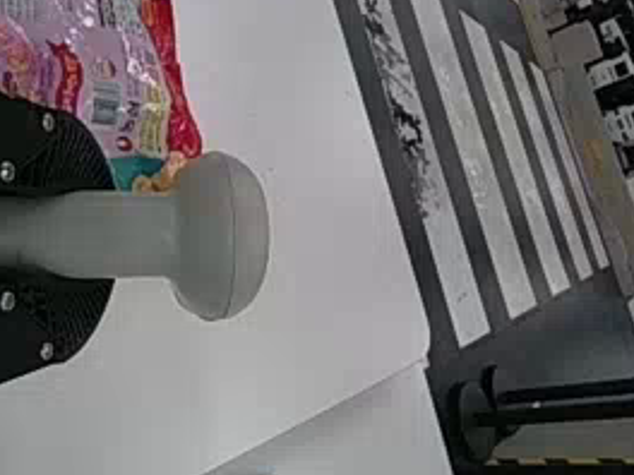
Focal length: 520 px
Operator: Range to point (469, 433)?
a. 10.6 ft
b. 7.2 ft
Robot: b.
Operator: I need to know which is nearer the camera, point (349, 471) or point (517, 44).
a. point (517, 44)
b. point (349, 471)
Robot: b.
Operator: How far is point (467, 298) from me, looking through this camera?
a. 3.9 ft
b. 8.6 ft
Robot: b.
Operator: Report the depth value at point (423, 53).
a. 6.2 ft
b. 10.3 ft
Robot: b.
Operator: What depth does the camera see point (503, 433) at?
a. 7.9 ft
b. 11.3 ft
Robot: a.
